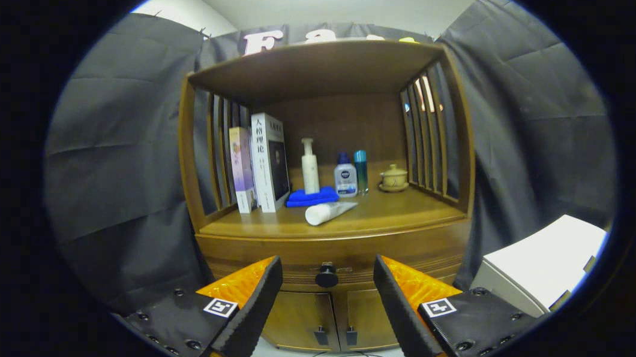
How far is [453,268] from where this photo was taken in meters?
0.264

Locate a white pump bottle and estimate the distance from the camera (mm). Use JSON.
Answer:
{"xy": [309, 166], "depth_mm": 533}

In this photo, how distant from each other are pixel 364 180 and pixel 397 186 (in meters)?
0.094

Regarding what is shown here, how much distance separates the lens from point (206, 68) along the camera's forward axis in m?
0.293

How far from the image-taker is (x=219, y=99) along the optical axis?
1.456ft

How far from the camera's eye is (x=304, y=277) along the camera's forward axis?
0.972 ft

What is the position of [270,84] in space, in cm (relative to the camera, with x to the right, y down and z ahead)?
(-12.8, -28.2, 45.1)

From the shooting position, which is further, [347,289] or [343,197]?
[343,197]

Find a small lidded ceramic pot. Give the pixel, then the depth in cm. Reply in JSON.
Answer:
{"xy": [393, 178], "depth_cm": 50.5}

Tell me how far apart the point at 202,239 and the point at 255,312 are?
31.2 centimetres

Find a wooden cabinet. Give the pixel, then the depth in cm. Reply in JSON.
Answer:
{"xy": [327, 138], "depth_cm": 62.0}

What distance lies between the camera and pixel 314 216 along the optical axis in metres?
0.332

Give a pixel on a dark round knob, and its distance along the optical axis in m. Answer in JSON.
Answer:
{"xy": [326, 275], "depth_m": 0.252}

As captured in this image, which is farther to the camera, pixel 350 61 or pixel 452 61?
pixel 350 61

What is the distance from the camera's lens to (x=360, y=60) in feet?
1.143

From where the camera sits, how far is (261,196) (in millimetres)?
440

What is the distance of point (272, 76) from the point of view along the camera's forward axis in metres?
0.404

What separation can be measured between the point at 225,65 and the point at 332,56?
219 millimetres

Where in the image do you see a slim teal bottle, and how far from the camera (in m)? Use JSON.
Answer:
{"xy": [361, 171], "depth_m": 0.528}

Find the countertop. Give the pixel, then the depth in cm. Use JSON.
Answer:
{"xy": [399, 212], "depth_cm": 34.8}

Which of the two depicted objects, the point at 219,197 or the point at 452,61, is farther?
the point at 219,197

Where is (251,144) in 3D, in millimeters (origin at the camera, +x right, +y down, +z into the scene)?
(-174, -102, 481)

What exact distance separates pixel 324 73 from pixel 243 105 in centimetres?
30.9
